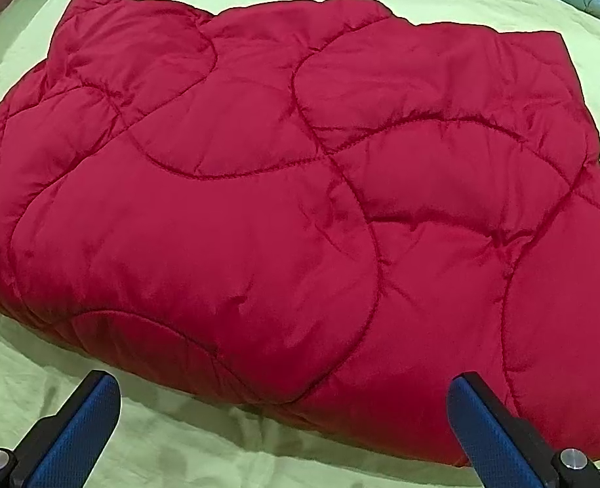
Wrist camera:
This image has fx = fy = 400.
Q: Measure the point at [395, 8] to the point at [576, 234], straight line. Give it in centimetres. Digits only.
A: 39
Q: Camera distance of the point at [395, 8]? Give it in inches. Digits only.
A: 17
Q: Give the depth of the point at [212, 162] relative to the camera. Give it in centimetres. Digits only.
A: 20
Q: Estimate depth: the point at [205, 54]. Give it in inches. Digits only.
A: 11
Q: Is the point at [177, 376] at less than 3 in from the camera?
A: No
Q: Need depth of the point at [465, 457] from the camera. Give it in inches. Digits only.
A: 6
